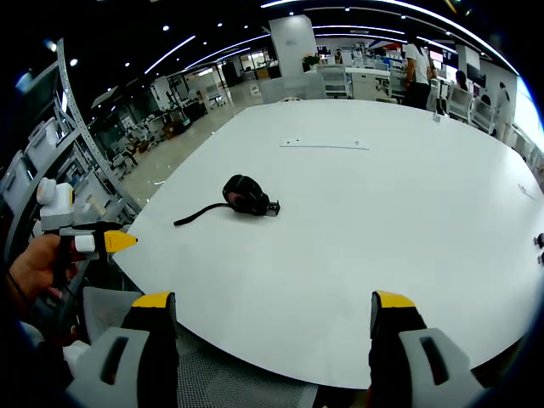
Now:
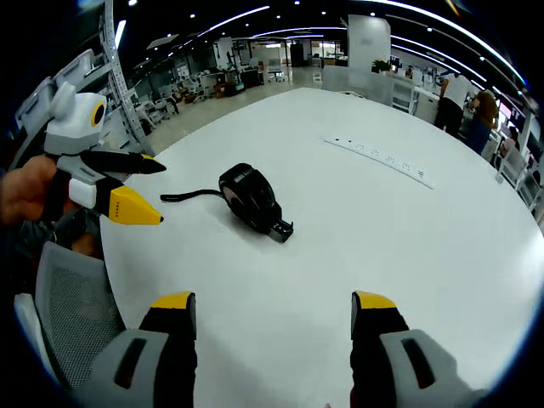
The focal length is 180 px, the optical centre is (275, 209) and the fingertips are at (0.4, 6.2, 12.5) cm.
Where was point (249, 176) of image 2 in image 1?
[243, 180]
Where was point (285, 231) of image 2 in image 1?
[275, 207]
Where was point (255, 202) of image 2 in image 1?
[252, 195]
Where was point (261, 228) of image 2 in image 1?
[260, 211]
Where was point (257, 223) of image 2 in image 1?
[256, 209]
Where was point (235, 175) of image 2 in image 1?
[234, 183]
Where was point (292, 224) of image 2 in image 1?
[278, 202]
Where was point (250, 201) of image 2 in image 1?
[249, 195]
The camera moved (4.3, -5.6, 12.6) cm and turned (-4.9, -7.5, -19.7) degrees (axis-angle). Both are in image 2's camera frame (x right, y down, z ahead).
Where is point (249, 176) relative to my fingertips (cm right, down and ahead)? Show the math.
Match in image 1: (243, 180)
Lens distortion: small
Corrected for the turn = (243, 180) rotated by (4.9, 7.5, 19.7) degrees = (280, 159)
Parallax in x = 280 - 249 = 31 px
Pixels from centre = 280 - 275 = 5 px
Depth = (focal length · move right - pixels from centre · move ahead) / parallax = (180 · 4.3 - 5 · 12.6) / 31 = (774 - 63) / 31 = 711 / 31 = 22.9 cm
Right of the camera = (x - centre x) · depth / focal length = (249 - 275) · 22.9 / 180 = -3.3 cm
Down from the camera = (y - centre y) · depth / focal length = (176 - 209) · 22.9 / 180 = -4.2 cm
Offset = (right, down, depth) - fingertips = (-3.3, -4.2, 22.9) - (0.4, 6.2, 12.5) = (-3.7, -10.4, 10.4) cm
Between the fingers? no
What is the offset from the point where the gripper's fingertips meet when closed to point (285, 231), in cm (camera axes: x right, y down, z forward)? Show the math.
Match in image 1: (275, 207)
Lens distortion: small
Corrected for the turn = (275, 207) rotated by (4.9, 7.5, 19.7) degrees = (302, 196)
Parallax in y = 196 - 231 = -35 px
Pixels from centre = 196 - 209 = -13 px
Depth = (focal length · move down - pixels from centre · move ahead) / parallax = (180 · (-5.6) - (-13) · 12.6) / (-35) = (-1008 - (-163.8)) / (-35) = -844.2 / (-35) = 24.1 cm
Right of the camera = (x - centre x) · depth / focal length = (285 - 275) · 24.1 / 180 = 1.3 cm
Down from the camera = (y - centre y) · depth / focal length = (231 - 209) · 24.1 / 180 = 2.9 cm
Offset = (right, down, depth) - fingertips = (1.3, 2.9, 24.1) - (0.4, 6.2, 12.5) = (0.9, -3.3, 11.6) cm
Between the fingers? no
